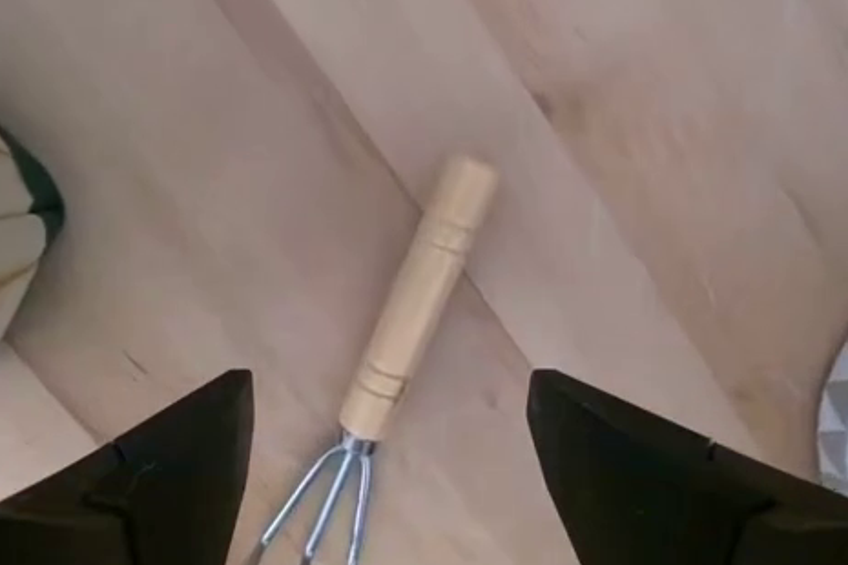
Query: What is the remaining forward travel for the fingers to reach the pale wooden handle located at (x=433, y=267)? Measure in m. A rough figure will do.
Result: Looks like 0.07 meters.
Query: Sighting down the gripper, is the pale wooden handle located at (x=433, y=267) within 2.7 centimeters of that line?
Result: yes
